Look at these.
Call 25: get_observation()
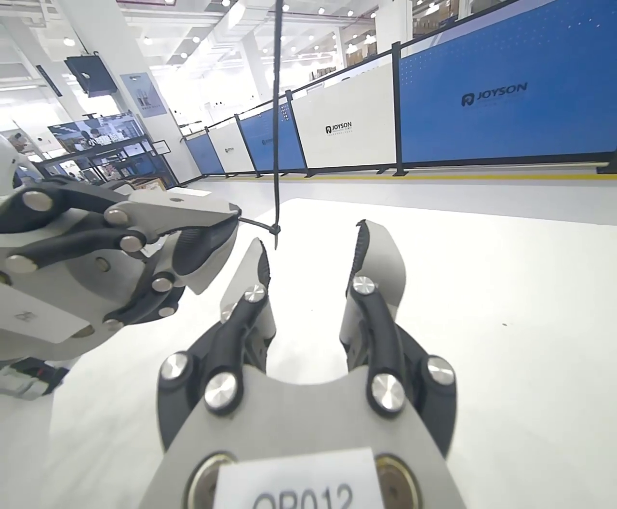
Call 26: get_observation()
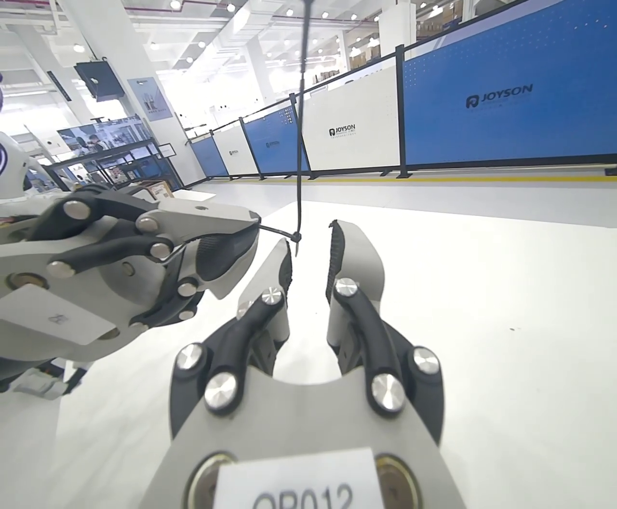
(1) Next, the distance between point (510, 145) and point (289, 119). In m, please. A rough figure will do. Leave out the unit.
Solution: 2.4
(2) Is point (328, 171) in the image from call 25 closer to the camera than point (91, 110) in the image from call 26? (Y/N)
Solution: Y
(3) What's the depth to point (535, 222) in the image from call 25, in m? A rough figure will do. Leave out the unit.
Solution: 0.3
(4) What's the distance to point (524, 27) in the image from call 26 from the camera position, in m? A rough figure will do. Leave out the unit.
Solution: 1.4
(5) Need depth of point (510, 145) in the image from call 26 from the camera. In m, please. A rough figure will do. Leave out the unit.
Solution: 1.7
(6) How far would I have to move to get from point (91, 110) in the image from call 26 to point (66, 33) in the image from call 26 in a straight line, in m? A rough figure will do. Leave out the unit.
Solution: 2.0
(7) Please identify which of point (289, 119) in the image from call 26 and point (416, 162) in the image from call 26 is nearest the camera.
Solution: point (416, 162) in the image from call 26
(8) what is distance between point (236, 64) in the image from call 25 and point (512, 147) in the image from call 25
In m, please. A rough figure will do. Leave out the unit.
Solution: 6.6
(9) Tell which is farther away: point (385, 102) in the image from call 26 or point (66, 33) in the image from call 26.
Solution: point (66, 33) in the image from call 26
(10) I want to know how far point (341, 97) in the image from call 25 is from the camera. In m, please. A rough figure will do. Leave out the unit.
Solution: 2.3
